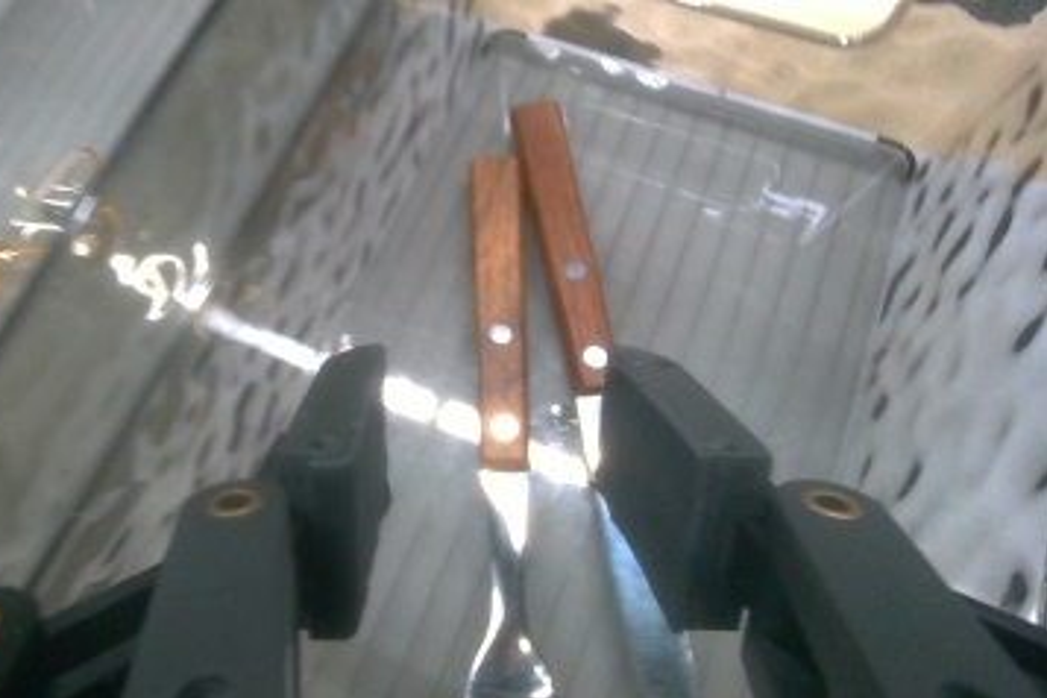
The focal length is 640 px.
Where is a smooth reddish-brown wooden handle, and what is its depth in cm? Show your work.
Position in the image: (538, 124)
Endpoints: (544, 252), (590, 241)
Apparent span = sqrt((590 - 544)^2 + (252 - 241)^2) = 47 px
Physical span ≈ 1.4 cm
Depth = focal length * physical span / apparent span = 640 * 1.4 / 47 = 19.1 cm
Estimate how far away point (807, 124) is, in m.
0.208
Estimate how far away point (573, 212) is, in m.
0.192
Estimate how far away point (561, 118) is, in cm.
20.4
